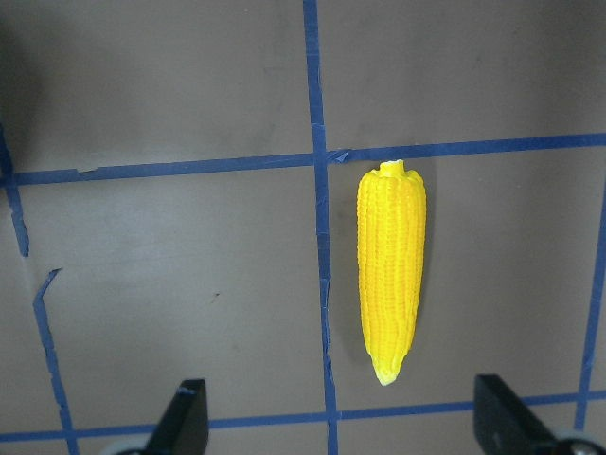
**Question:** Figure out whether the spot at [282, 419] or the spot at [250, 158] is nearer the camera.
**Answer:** Closer: the spot at [250, 158]

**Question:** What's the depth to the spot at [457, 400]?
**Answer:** Roughly 15.9 inches.

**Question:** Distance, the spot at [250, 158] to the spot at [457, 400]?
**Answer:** Somewhere around 11.3 inches.

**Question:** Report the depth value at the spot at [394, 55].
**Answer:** About 12.8 inches from the camera.

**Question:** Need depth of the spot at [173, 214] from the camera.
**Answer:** 13.9 inches from the camera.

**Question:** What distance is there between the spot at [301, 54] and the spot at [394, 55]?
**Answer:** They're about 2.7 inches apart.

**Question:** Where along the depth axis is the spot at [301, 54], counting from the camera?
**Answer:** I'd estimate 12.7 inches.

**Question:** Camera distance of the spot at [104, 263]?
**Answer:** Looks like 14.2 inches.

